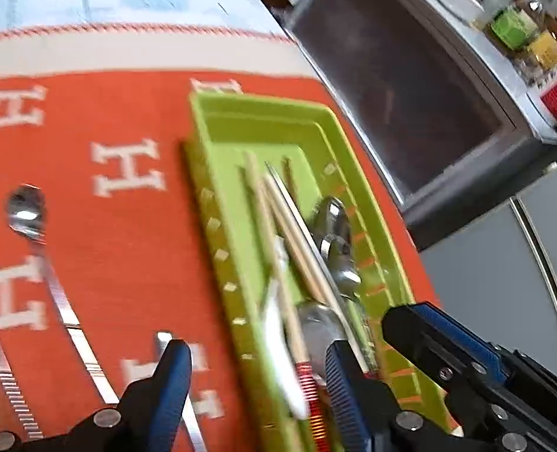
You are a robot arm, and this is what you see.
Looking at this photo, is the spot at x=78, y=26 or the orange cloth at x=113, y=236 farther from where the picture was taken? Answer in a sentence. Of the spot at x=78, y=26 and the orange cloth at x=113, y=236, the camera is farther from the spot at x=78, y=26.
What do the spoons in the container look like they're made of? Most of them look like shiny metal.
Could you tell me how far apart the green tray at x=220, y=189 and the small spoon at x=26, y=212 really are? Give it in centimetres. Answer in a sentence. distance from the green tray at x=220, y=189 to the small spoon at x=26, y=212 is roughly 11.7 centimeters
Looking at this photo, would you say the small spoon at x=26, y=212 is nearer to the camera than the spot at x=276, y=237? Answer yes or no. Yes
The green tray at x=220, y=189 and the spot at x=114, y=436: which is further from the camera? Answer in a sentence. When the green tray at x=220, y=189 and the spot at x=114, y=436 are compared by camera distance, the farther is the green tray at x=220, y=189.
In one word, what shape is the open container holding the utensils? Rectangular
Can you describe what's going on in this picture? A black gripper reaches in from the lower right, over an open green container with spoons and some long, thin sticks inside. The container sits on an orange-red surface with a pale pattern, and more utensils lie to its left. Grey surfaces and some blurry items can be seen in the background.
